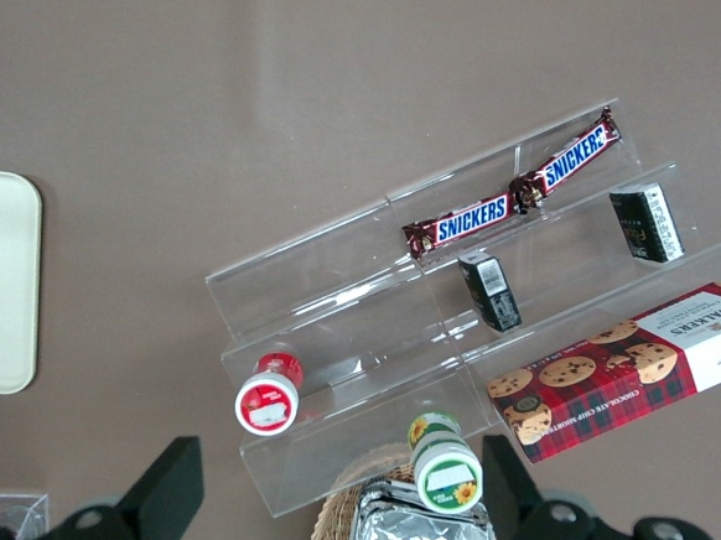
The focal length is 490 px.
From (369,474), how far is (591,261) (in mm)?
361

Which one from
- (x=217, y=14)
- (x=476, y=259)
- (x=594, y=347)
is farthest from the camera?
(x=217, y=14)

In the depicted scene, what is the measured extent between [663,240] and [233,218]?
44.4 cm

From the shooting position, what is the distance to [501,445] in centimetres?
12.7

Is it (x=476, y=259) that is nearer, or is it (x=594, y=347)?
(x=594, y=347)

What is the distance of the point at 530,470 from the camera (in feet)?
2.044

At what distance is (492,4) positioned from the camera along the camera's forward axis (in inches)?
21.56

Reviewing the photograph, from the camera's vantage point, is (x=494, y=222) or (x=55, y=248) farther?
(x=55, y=248)

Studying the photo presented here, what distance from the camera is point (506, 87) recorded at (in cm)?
56.2

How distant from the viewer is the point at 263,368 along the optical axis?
1.494ft

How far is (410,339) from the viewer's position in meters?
0.595

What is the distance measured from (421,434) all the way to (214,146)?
0.388 metres

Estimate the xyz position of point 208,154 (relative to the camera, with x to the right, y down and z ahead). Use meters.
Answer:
(-0.171, -0.131, 0.563)

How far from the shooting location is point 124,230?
57.2cm

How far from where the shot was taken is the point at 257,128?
0.561 metres

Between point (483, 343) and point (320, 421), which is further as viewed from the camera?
point (483, 343)

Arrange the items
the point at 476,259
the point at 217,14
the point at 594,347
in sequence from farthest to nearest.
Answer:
1. the point at 217,14
2. the point at 476,259
3. the point at 594,347

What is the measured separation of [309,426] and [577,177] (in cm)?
41.2

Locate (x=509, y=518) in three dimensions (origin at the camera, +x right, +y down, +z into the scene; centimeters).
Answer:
(3.4, 5.7, 11.2)

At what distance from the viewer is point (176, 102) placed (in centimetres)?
55.6

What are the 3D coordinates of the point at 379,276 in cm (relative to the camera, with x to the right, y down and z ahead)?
(2.3, 0.8, 58.4)

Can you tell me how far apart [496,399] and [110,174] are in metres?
0.475

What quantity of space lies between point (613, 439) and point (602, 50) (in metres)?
0.473
